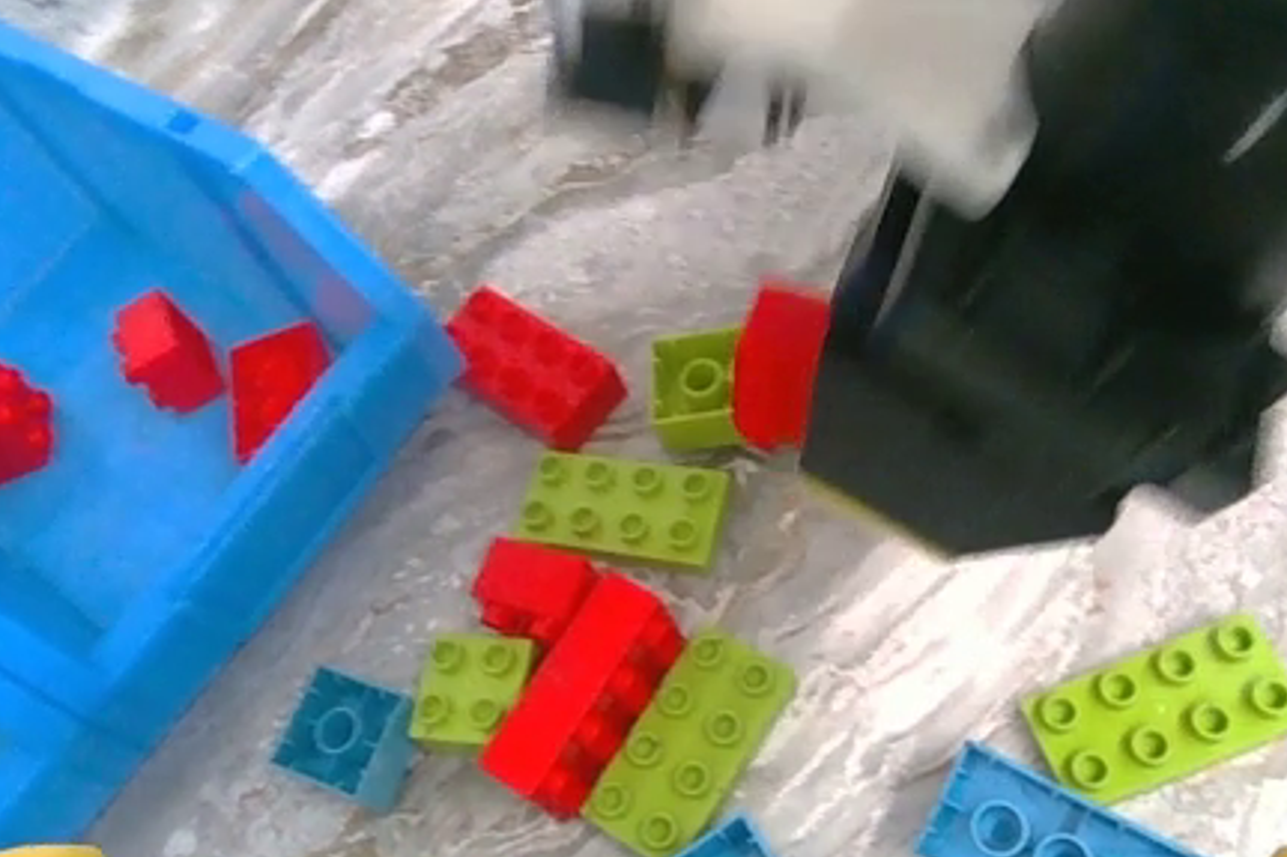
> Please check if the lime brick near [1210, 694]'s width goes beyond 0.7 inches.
Yep
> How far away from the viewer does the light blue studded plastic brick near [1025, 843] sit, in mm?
About 277 millimeters
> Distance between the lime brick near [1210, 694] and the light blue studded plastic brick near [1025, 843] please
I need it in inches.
About 2.5 inches
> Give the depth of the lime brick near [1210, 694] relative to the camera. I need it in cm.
About 29.5 centimeters
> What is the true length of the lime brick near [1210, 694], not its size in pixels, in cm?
About 6.4 centimeters
